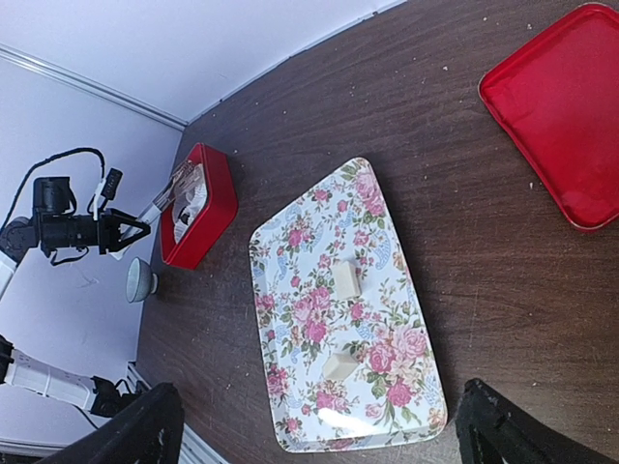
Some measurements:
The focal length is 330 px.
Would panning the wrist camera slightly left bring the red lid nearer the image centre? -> no
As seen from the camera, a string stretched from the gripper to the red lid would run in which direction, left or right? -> right
